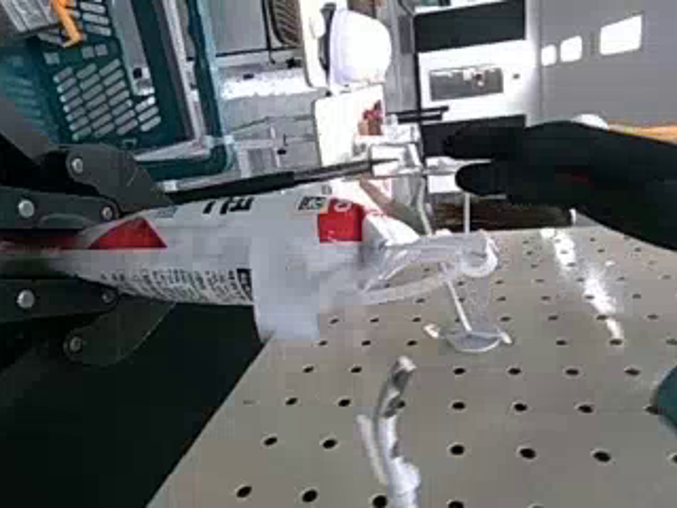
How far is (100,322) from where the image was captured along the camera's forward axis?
124 mm

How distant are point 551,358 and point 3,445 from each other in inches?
11.50

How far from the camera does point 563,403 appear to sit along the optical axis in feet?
0.692

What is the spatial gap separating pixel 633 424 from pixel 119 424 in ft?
0.825

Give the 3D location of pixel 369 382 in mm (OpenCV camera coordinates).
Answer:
(17, 70, 252)

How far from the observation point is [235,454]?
21.8 centimetres

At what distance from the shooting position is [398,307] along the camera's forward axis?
0.327 m

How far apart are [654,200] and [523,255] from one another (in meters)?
0.223

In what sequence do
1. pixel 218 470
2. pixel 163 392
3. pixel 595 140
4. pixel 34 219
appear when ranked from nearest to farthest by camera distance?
pixel 34 219, pixel 595 140, pixel 218 470, pixel 163 392

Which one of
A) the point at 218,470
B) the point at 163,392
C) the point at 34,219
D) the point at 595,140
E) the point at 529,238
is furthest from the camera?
the point at 529,238

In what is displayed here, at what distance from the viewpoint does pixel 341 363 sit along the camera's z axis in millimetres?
273

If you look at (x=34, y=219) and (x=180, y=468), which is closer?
(x=34, y=219)

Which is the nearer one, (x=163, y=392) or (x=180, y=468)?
(x=180, y=468)

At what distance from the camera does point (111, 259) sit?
11.3 centimetres

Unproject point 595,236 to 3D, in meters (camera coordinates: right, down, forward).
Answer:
(0.233, -0.016, 0.400)

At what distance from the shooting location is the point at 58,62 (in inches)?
17.99

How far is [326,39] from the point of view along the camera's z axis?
1.395 meters

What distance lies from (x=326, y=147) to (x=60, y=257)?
1.336m

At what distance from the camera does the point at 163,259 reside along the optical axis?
0.109m

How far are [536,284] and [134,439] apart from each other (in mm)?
274

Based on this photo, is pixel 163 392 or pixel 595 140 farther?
pixel 163 392

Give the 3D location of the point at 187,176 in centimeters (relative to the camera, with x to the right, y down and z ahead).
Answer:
(-9.3, -4.8, 29.1)

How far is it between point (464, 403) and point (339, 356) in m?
0.084
